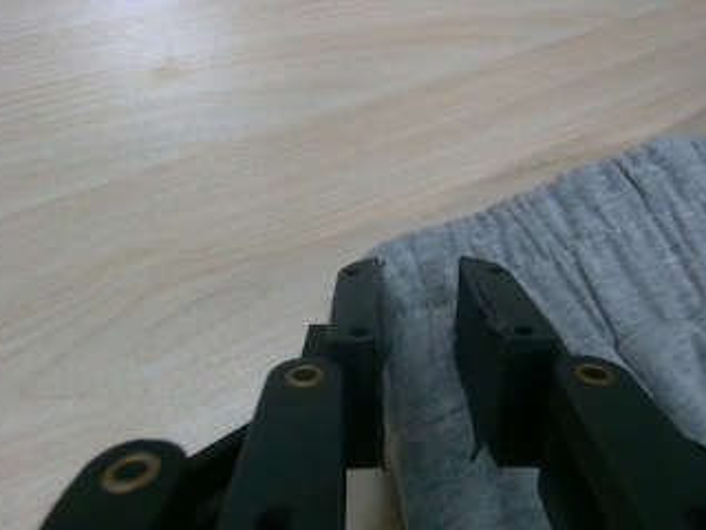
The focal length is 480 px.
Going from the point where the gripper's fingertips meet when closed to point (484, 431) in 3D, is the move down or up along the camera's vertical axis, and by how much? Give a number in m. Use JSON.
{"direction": "down", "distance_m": 0.021}

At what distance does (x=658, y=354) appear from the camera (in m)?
0.106

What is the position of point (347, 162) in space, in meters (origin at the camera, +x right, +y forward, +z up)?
(-0.001, 0.149, 0.032)

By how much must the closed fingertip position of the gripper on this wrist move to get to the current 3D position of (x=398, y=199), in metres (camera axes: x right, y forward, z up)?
(-0.003, 0.032, 0.027)

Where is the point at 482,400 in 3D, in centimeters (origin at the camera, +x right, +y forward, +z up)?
(2.3, 8.2, -2.4)

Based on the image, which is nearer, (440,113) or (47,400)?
(47,400)

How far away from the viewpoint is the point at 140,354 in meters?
0.125

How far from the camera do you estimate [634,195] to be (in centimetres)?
13.5

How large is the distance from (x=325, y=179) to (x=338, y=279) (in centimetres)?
5.8

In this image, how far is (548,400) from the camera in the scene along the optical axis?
69 millimetres

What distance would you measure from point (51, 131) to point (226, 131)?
51 mm

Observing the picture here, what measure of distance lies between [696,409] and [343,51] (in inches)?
5.73

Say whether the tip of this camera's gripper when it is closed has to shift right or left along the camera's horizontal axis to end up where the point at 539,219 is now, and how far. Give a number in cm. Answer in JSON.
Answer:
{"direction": "right", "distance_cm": 3.6}

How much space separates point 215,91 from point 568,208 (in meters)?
0.115

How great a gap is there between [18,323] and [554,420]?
129mm

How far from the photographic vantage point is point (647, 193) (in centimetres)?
13.4

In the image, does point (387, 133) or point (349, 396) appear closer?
point (349, 396)

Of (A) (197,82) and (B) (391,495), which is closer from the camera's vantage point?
(B) (391,495)

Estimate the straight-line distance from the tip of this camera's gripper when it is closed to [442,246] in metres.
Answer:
0.017

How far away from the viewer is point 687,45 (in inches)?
6.89

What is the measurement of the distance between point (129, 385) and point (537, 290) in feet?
0.345

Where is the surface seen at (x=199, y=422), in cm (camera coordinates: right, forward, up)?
(-3.7, 11.9, -3.9)

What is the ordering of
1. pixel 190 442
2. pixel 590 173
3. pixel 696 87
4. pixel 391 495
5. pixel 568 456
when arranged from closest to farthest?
pixel 568 456 → pixel 391 495 → pixel 190 442 → pixel 590 173 → pixel 696 87

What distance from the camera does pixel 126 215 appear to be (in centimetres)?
13.9

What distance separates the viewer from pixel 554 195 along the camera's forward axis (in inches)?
5.35

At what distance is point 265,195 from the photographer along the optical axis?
14.3cm

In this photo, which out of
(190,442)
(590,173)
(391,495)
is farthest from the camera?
(590,173)
